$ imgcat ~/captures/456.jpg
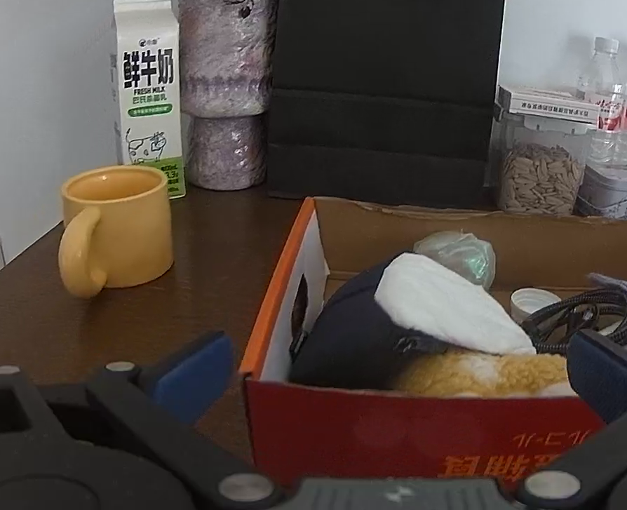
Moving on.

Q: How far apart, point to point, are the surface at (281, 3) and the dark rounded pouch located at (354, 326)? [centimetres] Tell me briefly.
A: I'd say 42.6 centimetres.
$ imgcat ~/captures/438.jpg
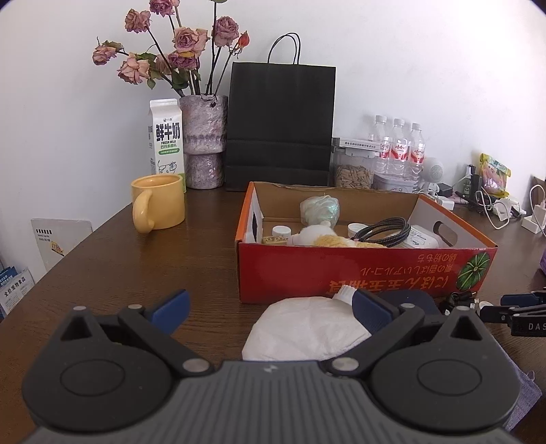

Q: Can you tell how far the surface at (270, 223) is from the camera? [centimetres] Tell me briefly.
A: I'd say 44.8 centimetres.
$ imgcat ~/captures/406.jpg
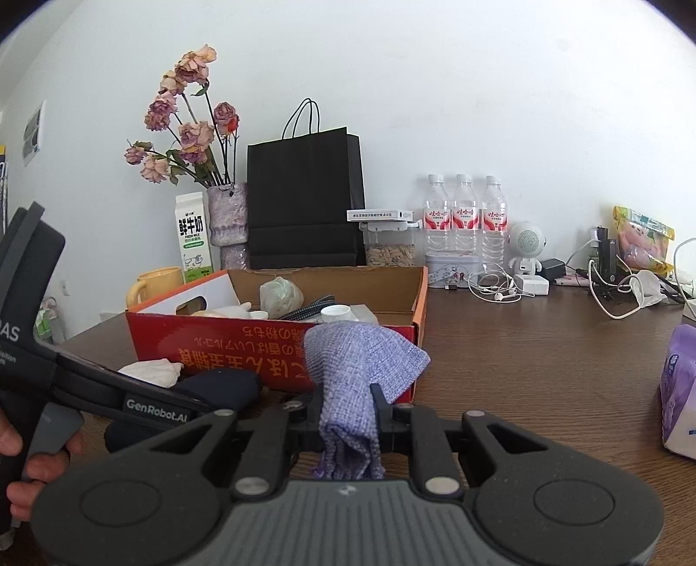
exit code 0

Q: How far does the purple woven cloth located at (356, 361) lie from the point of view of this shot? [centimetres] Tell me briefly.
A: The camera is 13.3 centimetres from the purple woven cloth located at (356, 361).
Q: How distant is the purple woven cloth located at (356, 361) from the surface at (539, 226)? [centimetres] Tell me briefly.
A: Best guess: 70.1 centimetres.
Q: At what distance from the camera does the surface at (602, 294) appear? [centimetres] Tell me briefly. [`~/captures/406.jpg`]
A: The camera is 50.9 centimetres from the surface at (602, 294).
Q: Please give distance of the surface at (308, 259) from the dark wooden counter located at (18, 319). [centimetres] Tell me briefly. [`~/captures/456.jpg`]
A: Approximately 23.9 centimetres.
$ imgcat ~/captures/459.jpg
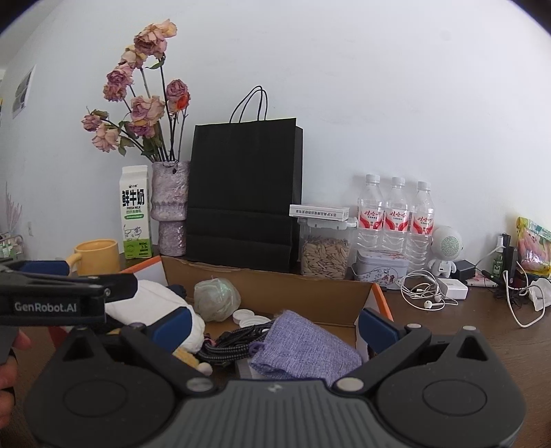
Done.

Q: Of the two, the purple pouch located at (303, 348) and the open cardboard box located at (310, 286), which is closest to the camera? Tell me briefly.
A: The purple pouch sits closer.
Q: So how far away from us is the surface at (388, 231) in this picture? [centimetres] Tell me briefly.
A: About 53.9 centimetres.
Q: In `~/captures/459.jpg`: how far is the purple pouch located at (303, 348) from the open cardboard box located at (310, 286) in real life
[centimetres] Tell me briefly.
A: It's about 14.5 centimetres.
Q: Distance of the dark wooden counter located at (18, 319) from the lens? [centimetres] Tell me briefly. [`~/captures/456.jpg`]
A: About 36.9 centimetres.
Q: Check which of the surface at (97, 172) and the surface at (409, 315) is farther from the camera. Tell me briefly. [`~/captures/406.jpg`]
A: Probably the surface at (97, 172).
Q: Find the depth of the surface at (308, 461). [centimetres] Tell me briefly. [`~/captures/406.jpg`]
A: Around 19.7 centimetres.
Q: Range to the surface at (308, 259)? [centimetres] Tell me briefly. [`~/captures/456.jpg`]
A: I'd say 37.5 centimetres.
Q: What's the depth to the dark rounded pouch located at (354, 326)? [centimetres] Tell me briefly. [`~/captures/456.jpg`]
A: 26.3 centimetres, roughly.
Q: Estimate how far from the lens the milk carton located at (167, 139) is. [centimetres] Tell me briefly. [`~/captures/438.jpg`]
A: Approximately 53.1 centimetres.
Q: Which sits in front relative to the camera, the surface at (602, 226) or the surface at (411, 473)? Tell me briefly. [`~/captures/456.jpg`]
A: The closer one is the surface at (411, 473).
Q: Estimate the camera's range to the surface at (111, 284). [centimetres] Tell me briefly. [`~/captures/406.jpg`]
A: Its depth is about 107.9 centimetres.
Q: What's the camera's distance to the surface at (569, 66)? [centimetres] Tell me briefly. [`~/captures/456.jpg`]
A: I'd say 61.7 centimetres.
